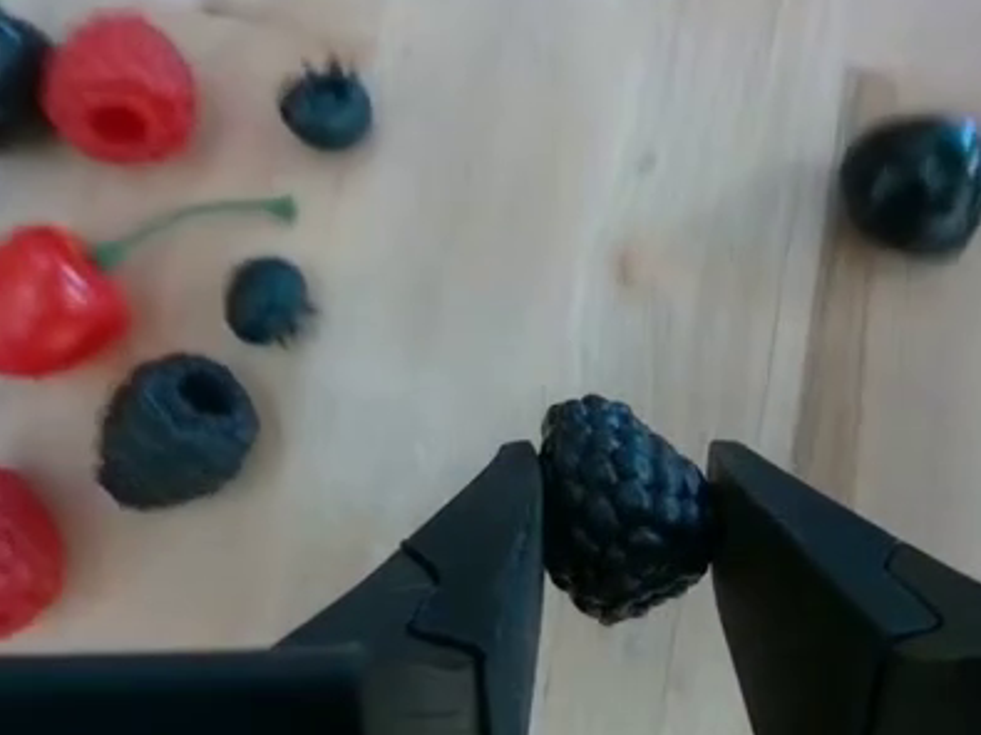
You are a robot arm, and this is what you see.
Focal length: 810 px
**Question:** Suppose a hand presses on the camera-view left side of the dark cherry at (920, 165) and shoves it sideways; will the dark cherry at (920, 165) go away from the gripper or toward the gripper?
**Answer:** Away from the gripper.

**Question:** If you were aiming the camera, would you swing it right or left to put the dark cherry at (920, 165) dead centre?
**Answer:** Right.

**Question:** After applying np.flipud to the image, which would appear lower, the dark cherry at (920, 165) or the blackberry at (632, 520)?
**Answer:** The dark cherry.

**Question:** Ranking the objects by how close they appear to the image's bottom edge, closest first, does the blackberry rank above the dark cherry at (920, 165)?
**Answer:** Yes.

